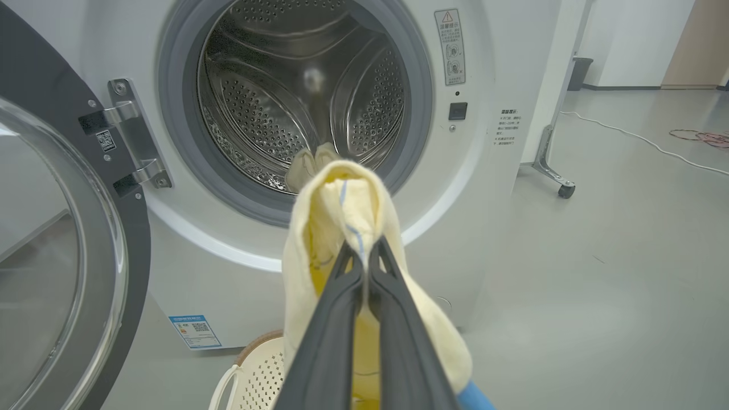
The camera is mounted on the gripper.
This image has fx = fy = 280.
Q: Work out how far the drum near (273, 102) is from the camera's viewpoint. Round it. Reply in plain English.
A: The range from the camera to the drum near (273, 102) is 0.45 metres.
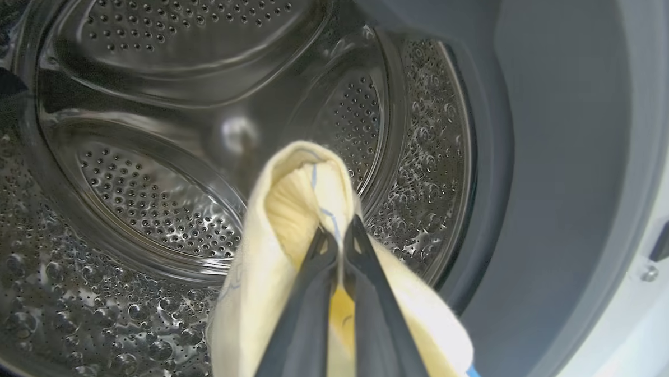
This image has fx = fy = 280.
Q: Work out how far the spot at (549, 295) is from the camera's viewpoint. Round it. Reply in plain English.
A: The range from the camera to the spot at (549, 295) is 0.13 metres.
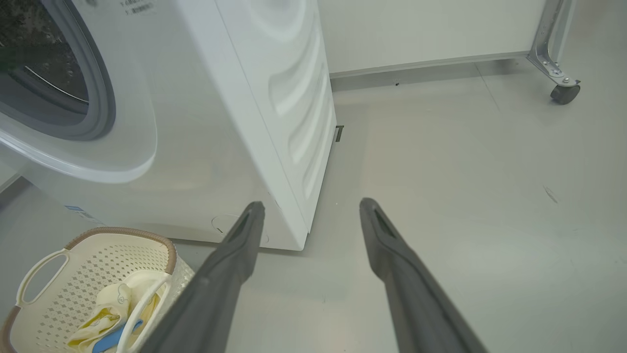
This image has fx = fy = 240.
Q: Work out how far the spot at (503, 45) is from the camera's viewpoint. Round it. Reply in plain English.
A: The range from the camera to the spot at (503, 45) is 0.72 metres.
